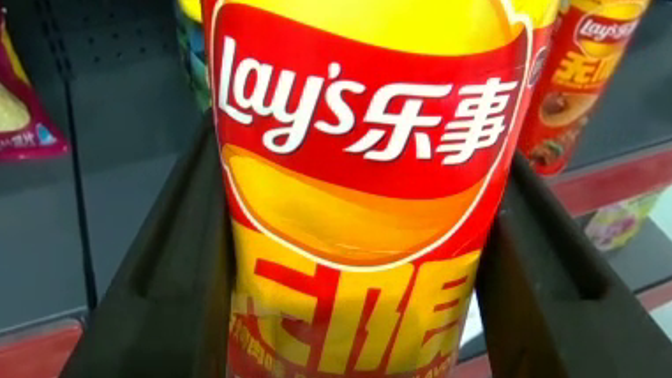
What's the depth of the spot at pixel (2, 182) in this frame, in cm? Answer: 48.9 centimetres
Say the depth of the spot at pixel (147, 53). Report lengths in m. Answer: 0.603 metres
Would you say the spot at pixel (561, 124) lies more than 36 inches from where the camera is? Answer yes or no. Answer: No
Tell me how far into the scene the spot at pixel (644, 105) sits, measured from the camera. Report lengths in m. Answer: 0.608 metres
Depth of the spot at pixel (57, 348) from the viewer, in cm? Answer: 40.4 centimetres
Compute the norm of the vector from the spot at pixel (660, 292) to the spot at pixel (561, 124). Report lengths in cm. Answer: 63.1 centimetres
